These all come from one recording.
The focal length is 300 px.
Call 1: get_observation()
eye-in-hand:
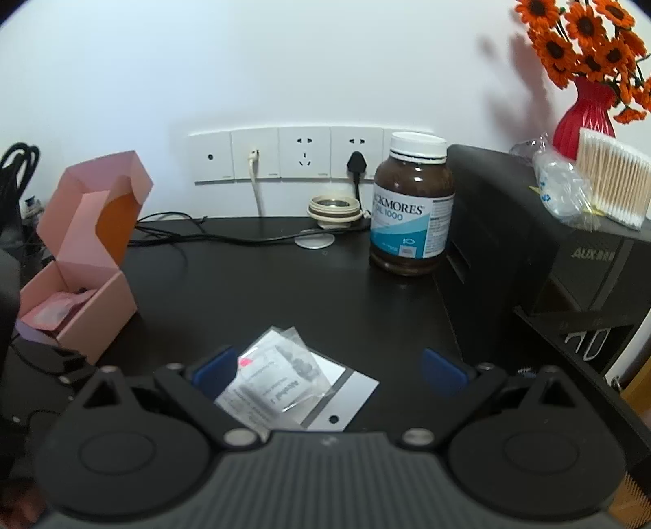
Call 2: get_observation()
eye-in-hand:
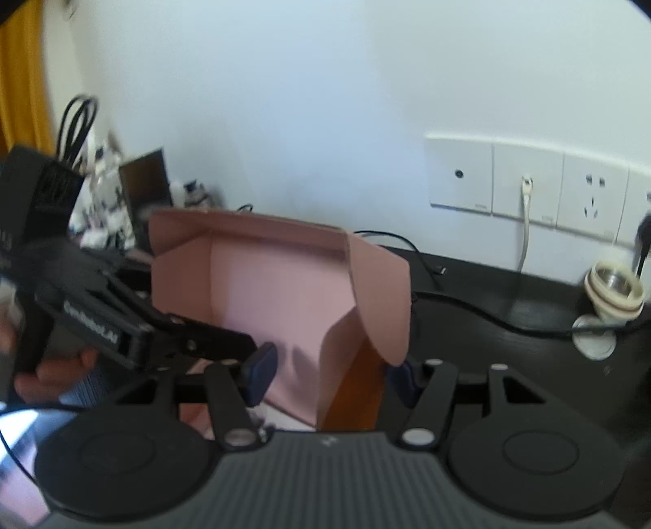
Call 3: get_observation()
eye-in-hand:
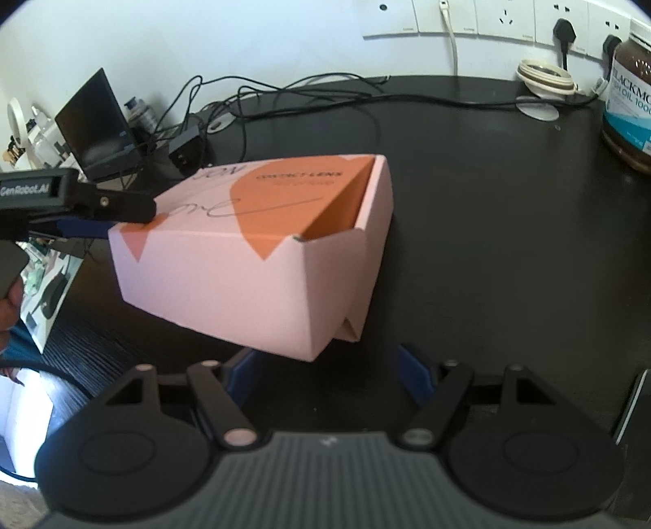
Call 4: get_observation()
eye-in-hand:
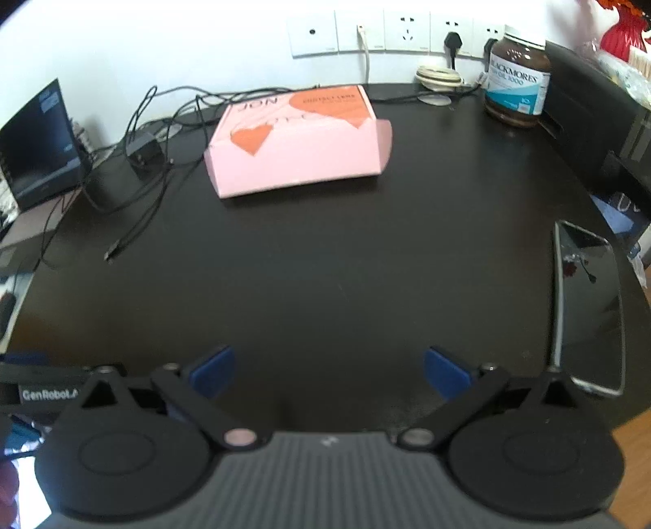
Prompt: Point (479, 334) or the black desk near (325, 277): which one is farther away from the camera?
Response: Comparing the black desk near (325, 277) and point (479, 334), the more distant object is the black desk near (325, 277).

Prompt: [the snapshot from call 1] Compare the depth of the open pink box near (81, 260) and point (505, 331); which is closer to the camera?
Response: From the camera's viewpoint, the closer of the open pink box near (81, 260) and point (505, 331) is point (505, 331).

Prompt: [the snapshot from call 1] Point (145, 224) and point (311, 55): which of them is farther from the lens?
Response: In terms of distance to the camera, between point (145, 224) and point (311, 55) the larger belongs to point (145, 224).

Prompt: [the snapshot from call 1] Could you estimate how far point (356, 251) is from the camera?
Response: Looking through the camera, point (356, 251) is about 416 mm away.

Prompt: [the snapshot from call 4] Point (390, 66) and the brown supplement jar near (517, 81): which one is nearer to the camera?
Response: In the depth comparison of point (390, 66) and the brown supplement jar near (517, 81), the closer one is the brown supplement jar near (517, 81).

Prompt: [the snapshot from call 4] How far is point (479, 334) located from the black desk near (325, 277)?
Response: The actual distance between point (479, 334) and the black desk near (325, 277) is close to 125 mm.

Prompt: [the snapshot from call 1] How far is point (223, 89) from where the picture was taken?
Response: The distance between the camera and point (223, 89) comes out to 409 mm.

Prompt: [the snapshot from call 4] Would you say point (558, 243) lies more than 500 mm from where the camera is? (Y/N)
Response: N

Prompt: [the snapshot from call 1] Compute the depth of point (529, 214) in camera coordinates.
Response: In camera coordinates, point (529, 214) has a depth of 214 mm.

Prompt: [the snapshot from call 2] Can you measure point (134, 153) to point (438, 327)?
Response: Point (134, 153) and point (438, 327) sit about 1102 mm from each other.

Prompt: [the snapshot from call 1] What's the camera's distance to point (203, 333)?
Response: Point (203, 333) sits 283 mm from the camera.

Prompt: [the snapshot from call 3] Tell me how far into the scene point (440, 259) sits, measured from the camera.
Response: The camera is separated from point (440, 259) by 203 mm.

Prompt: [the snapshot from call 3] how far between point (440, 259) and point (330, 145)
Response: Taking depth into account, point (440, 259) and point (330, 145) are 187 mm apart.

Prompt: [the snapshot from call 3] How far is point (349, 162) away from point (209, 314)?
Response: The direct distance between point (349, 162) and point (209, 314) works out to 115 mm.

